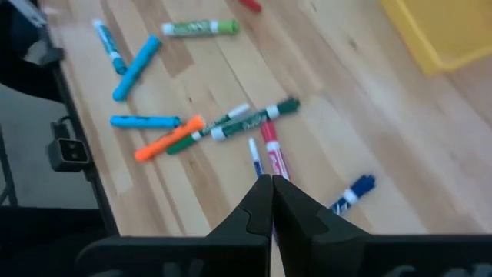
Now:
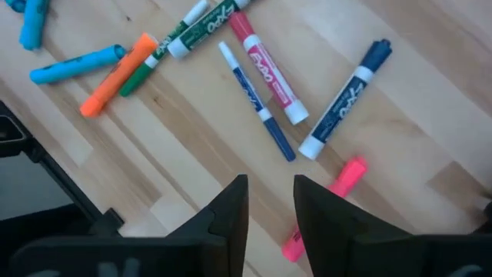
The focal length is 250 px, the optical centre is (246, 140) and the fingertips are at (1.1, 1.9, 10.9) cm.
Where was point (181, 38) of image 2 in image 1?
[222, 128]
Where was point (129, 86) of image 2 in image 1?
[175, 148]
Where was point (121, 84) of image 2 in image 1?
[169, 145]
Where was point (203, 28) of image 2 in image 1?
[241, 125]
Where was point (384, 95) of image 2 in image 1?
[363, 213]
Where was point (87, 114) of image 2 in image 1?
[138, 158]
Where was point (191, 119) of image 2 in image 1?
[212, 187]
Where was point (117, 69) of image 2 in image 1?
[170, 134]
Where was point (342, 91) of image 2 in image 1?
[330, 205]
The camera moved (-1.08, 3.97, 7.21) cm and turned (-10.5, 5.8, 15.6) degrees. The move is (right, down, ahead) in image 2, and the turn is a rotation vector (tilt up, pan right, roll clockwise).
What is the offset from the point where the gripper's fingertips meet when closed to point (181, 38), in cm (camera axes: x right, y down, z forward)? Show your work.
Same point in image 1: (222, 128)
Lens distortion: small
Without the rotation = (222, 128) rotated by (10.5, -5.8, -15.6) degrees = (187, 92)
Parallax in y = 92 - 38 = 54 px
Pixels from centre = 92 - 140 = -48 px
Depth = (focal length · move down - pixels from centre · move ahead) / parallax = (250 · 3.97 - (-48) · 7.21) / 54 = (992.5 - (-346.08)) / 54 = 1338.58 / 54 = 24.8 cm
Right of the camera ≈ -6.6 cm
Down from the camera ≈ -10.1 cm
Offset = (right, down, depth) - fingertips = (-6.6, -10.1, 24.8) - (1.1, 1.9, 10.9) = (-7.7, -12.0, 13.9) cm
Between the fingers? no
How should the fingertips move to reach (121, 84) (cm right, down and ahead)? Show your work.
Same point in image 1: (169, 145)
Lens distortion: small
Without the rotation = (169, 145) rotated by (10.5, -5.8, -15.6) degrees = (138, 124)
Parallax in y = 124 - 84 = 40 px
Pixels from centre = 124 - 140 = -16 px
Depth = (focal length · move down - pixels from centre · move ahead) / parallax = (250 · 3.97 - (-16) · 7.21) / 40 = (992.5 - (-115.36)) / 40 = 1107.86 / 40 = 27.7 cm
Right of the camera ≈ -14.0 cm
Down from the camera ≈ -6.3 cm
Offset = (right, down, depth) - fingertips = (-14.0, -6.3, 27.7) - (1.1, 1.9, 10.9) = (-15.1, -8.2, 16.8) cm
Between the fingers? no
